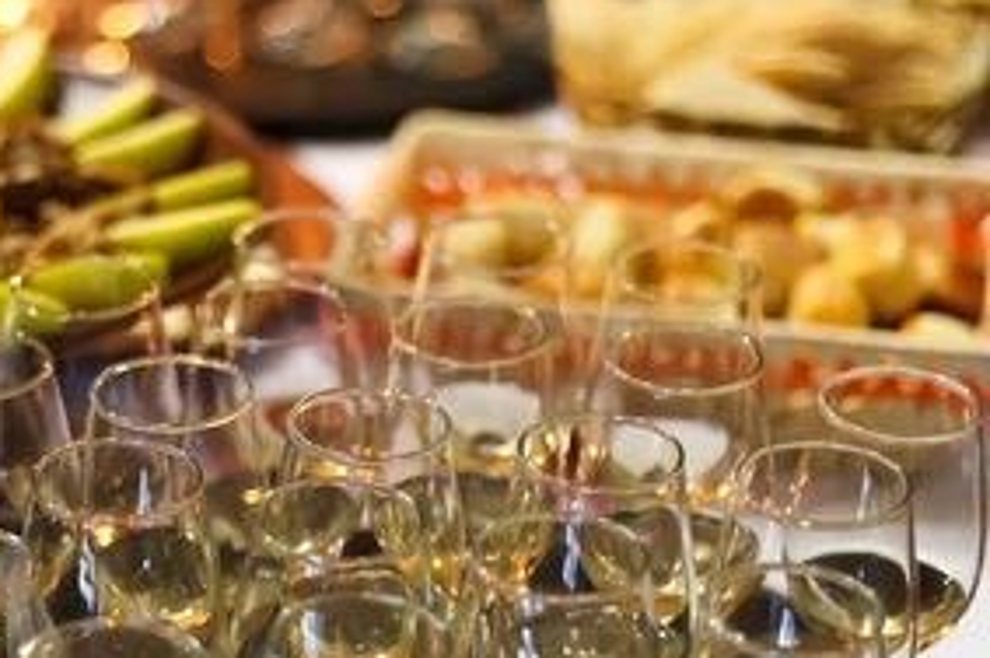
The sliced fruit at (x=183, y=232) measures two centimetres across.
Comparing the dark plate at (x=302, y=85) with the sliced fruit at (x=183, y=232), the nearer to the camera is the sliced fruit.
